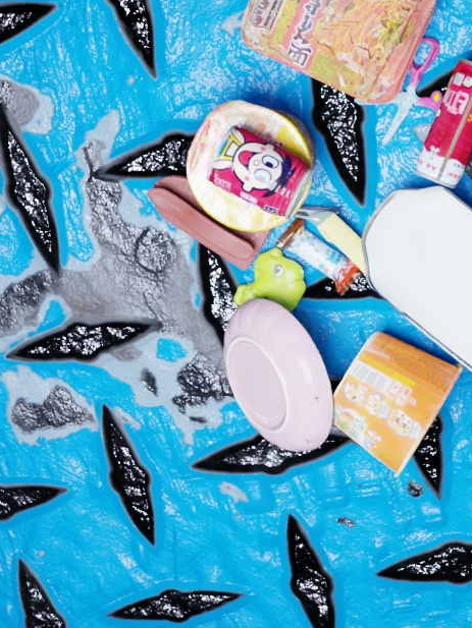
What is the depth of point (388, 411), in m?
1.040
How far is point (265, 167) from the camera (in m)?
0.929
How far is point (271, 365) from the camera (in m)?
1.080
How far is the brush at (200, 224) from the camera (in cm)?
109.8
